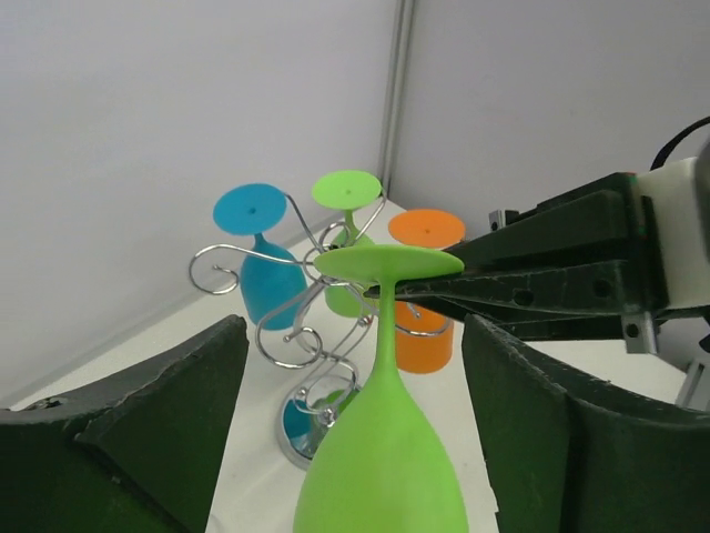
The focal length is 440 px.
Estimate depth: point column 350, row 176.
A) 19.3in B) 10.4in
A) 19.3in
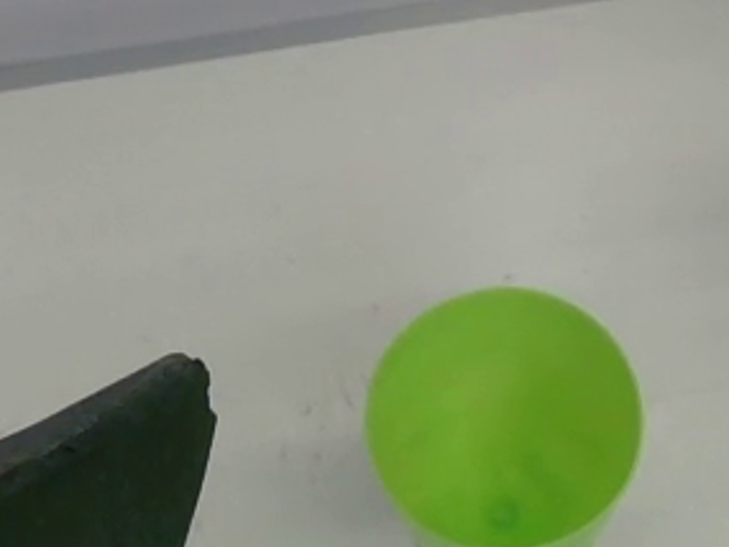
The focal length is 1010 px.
Estimate depth: point column 60, row 476.
A) 4.2in B) 2.3in C) 7.7in
A) 4.2in
